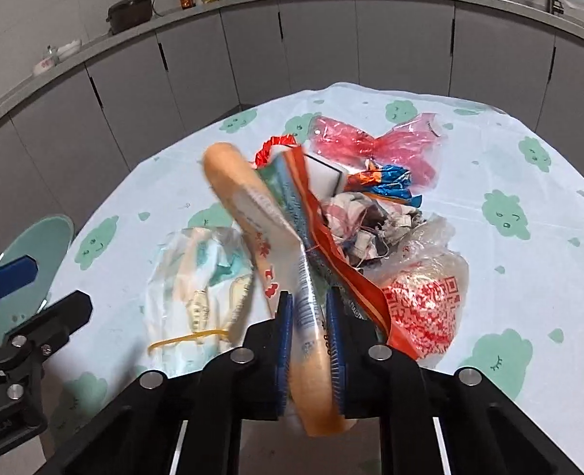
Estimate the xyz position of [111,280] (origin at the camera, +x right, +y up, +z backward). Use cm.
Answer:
(-15.1, -3.7, -21.5)

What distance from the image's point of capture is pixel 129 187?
0.302 m

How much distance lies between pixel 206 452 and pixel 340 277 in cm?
8.8

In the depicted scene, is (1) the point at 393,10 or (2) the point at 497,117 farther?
(1) the point at 393,10

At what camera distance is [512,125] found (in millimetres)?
287

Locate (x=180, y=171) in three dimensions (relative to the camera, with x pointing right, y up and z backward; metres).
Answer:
(-0.124, 0.072, -0.307)

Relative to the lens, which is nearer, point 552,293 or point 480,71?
point 552,293

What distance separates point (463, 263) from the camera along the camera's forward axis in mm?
135

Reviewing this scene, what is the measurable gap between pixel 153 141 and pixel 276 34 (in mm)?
823

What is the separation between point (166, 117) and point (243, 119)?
121.2cm

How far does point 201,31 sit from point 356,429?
1.717 meters

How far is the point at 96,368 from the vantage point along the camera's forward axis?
0.161 metres

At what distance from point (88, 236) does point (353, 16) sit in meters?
1.282

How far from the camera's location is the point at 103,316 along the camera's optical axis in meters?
0.191

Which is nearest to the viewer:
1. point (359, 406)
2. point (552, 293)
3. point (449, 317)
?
point (359, 406)

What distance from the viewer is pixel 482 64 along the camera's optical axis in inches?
32.87

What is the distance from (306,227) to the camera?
0.439ft

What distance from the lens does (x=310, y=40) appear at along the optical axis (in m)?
1.183

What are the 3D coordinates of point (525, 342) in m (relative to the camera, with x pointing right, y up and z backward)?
(0.145, -0.068, -0.136)

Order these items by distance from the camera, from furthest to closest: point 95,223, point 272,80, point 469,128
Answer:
1. point 272,80
2. point 469,128
3. point 95,223

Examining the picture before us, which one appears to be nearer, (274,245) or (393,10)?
(274,245)

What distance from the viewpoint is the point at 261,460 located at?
124 mm

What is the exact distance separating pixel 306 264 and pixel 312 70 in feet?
4.766
